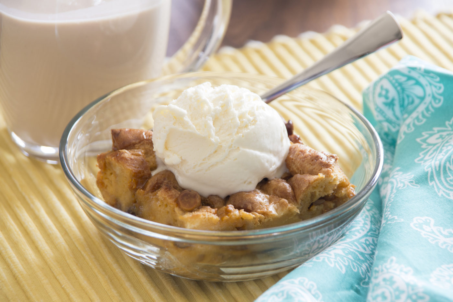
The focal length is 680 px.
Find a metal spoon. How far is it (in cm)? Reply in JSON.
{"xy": [345, 53], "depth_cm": 36.3}
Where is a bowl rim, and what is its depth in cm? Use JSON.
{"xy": [217, 234], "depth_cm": 25.5}
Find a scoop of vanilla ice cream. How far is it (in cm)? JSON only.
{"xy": [219, 139], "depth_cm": 29.8}
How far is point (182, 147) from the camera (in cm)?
30.0
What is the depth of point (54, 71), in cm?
34.7
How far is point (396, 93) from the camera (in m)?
0.367
